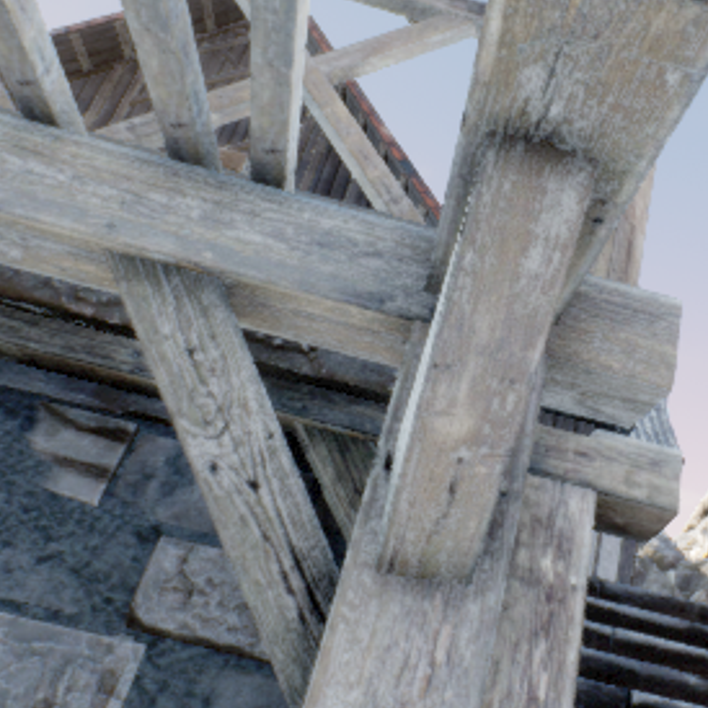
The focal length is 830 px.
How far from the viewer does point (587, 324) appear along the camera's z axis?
1.52 metres

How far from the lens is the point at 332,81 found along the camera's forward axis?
276 centimetres

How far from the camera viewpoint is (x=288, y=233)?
1.58 m

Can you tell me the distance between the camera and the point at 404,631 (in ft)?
4.35

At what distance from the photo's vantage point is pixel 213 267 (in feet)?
5.09

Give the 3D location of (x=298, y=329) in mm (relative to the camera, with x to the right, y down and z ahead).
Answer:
(-98, -56, 1712)

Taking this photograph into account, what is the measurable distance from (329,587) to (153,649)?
877mm

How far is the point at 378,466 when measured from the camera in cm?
141

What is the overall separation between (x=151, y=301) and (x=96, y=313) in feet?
2.63

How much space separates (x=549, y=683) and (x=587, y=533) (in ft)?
1.26

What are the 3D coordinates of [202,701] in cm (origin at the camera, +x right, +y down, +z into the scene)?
(-32, 78, 205)

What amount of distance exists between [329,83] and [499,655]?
1786 mm

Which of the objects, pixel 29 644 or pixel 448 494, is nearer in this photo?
pixel 448 494

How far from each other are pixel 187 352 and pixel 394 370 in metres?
0.83

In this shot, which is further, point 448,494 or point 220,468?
point 220,468

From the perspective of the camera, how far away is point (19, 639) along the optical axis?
211 centimetres

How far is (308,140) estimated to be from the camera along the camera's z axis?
31.0 ft

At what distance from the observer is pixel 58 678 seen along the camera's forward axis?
207 cm

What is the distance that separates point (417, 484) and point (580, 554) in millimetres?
1031

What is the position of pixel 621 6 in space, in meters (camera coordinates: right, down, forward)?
(0.28, -0.36, 0.79)

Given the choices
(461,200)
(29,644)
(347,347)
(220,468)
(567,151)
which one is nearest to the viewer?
(567,151)

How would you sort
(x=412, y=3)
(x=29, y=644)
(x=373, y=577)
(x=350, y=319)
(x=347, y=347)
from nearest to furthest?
(x=373, y=577) → (x=350, y=319) → (x=347, y=347) → (x=29, y=644) → (x=412, y=3)

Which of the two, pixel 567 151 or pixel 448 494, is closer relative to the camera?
pixel 567 151
